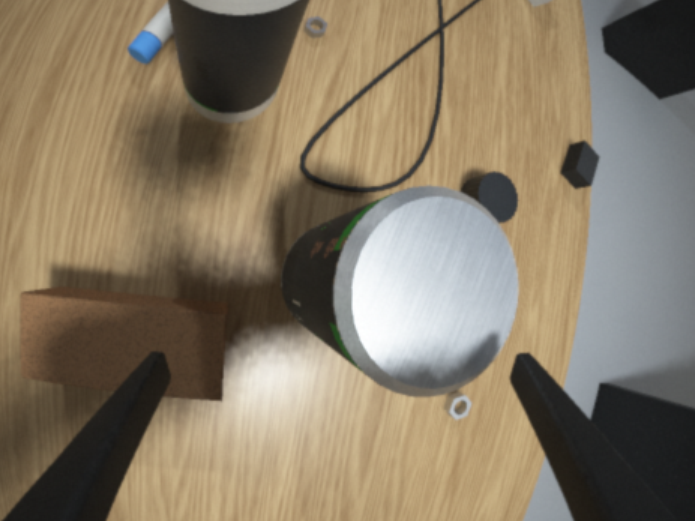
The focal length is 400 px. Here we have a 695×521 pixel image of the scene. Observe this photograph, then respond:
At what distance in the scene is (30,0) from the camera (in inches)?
6.69

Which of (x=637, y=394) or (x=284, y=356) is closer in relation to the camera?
(x=284, y=356)

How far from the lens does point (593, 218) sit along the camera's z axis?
124.2 centimetres

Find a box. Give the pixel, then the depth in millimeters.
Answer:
(122,340), 149 millimeters

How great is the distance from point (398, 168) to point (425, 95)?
5.9cm

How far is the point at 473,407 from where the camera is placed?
10.26 inches

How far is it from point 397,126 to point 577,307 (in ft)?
0.681

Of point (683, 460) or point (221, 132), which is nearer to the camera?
point (221, 132)

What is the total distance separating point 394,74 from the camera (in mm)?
245

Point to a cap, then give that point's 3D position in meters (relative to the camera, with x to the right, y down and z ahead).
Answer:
(494, 194), at (0.094, -0.043, 0.239)

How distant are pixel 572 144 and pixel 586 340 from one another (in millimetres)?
1214

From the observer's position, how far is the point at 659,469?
89.1 centimetres

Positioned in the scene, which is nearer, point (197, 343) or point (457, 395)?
point (197, 343)

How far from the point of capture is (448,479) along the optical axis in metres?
0.255

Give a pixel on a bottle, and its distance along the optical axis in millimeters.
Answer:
(237, 9), 108 millimeters

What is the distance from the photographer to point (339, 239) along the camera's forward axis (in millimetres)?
119

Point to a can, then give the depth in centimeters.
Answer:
[407,289], 11.1 centimeters

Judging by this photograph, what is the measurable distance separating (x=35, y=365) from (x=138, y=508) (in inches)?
4.85

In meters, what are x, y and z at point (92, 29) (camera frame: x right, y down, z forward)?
(-0.160, -0.151, 0.187)

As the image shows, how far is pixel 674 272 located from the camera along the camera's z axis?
1.448m

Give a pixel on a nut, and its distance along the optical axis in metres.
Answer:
(452,404), 0.245 metres

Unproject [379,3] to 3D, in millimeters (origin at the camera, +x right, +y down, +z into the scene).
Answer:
(23, -184, 243)
